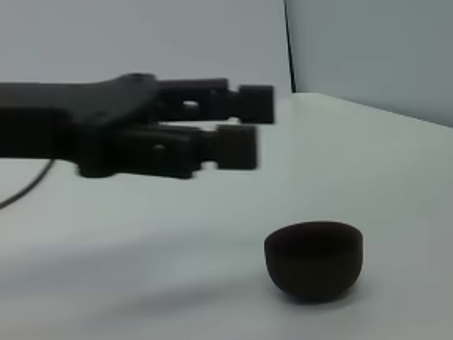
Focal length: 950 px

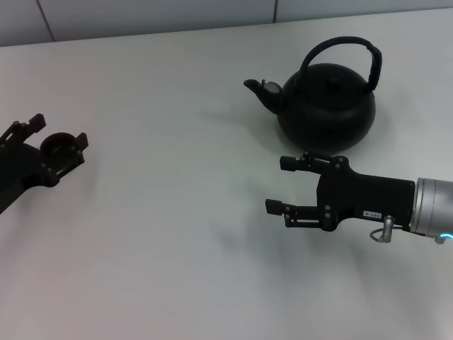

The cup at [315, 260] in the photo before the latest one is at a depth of forty-seven centimetres.
